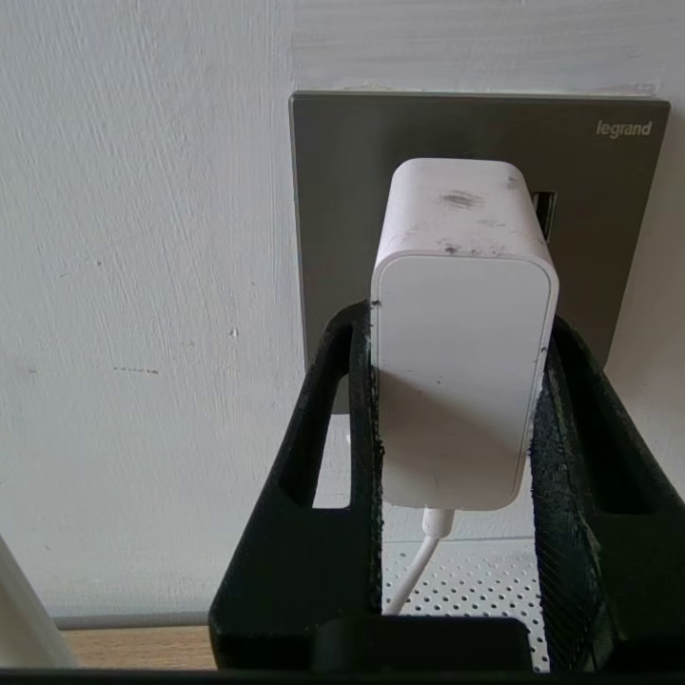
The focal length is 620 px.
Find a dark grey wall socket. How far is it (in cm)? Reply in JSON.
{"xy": [577, 141], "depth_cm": 14.7}
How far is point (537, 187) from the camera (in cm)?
15.2
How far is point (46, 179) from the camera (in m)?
0.154
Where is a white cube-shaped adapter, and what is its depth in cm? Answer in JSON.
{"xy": [463, 296], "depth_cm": 10.1}
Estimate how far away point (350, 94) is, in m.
0.140
